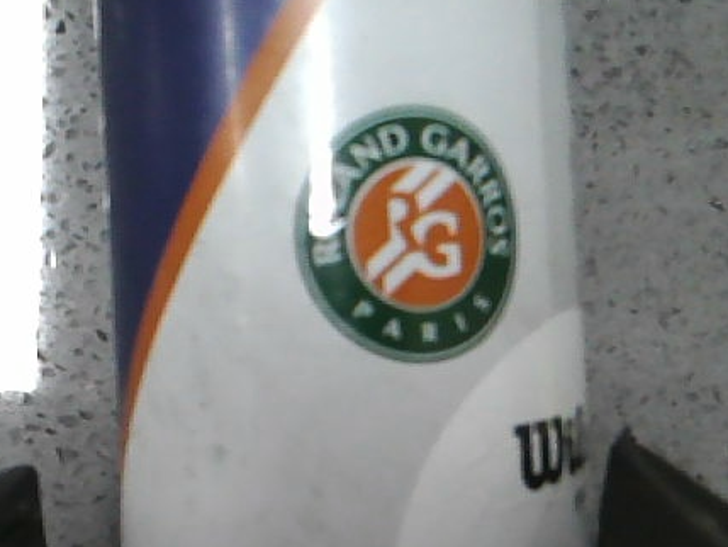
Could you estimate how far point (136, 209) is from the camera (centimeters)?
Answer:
9.6
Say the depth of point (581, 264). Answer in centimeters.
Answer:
18.2
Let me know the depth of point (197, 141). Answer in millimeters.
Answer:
91
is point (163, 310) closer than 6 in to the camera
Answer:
yes
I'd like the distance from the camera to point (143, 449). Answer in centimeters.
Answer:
9.7
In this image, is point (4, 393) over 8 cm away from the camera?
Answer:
yes
